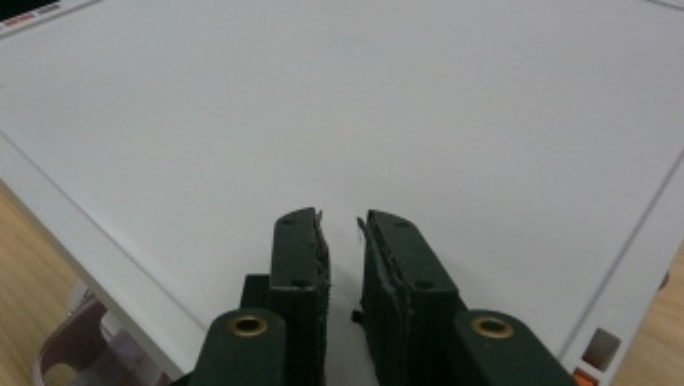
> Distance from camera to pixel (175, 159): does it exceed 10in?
No
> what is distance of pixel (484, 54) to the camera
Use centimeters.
Around 19.2cm.
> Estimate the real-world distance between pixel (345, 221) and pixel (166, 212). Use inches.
My estimate is 2.0in.
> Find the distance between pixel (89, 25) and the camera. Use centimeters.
Looks like 19.5cm.
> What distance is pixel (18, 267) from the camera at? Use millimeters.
The camera is 305mm from pixel (18, 267).
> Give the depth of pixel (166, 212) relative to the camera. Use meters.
0.125m, roughly.
